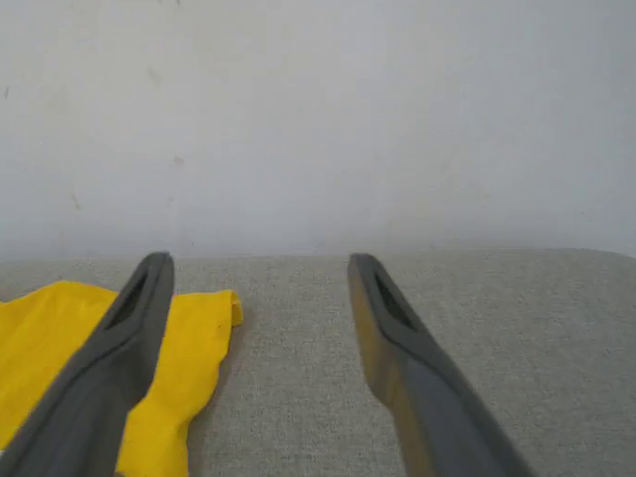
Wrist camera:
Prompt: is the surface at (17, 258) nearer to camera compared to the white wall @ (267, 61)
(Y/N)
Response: N.

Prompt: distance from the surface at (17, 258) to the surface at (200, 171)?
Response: About 277mm.

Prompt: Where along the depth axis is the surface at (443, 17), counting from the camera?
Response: About 386mm.

